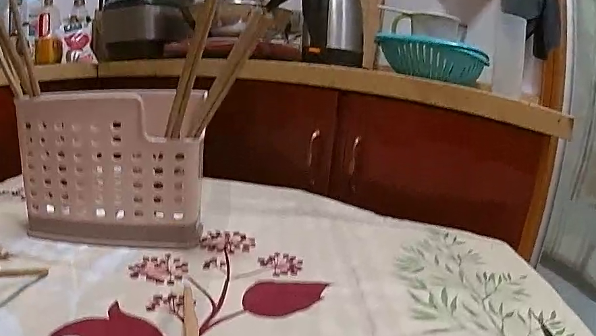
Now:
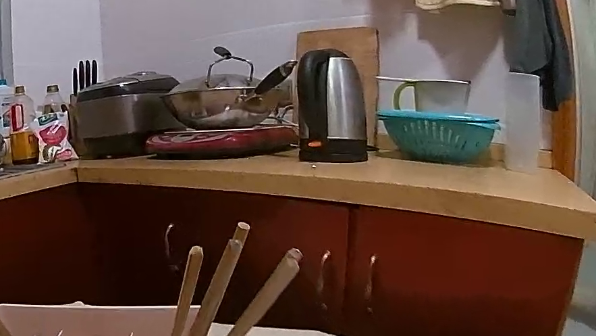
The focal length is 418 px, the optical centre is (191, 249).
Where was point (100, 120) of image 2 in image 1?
[122, 27]
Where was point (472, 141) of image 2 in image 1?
[459, 67]
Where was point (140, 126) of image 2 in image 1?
[159, 34]
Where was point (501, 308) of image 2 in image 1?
[472, 193]
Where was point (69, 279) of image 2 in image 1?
hidden
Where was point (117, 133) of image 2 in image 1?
[138, 38]
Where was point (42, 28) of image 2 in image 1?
out of view
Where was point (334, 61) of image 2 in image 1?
out of view
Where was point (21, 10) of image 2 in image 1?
out of view
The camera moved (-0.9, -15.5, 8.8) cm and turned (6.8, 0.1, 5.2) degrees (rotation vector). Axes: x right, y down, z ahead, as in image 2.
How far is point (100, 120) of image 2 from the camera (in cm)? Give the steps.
Same point in image 1: (122, 27)
Lens distortion: too large to triangulate
Depth by eye ≈ 113.9 cm
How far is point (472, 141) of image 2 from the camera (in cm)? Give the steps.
Same point in image 1: (459, 67)
Lens distortion: too large to triangulate
Depth by eye ≈ 70.2 cm
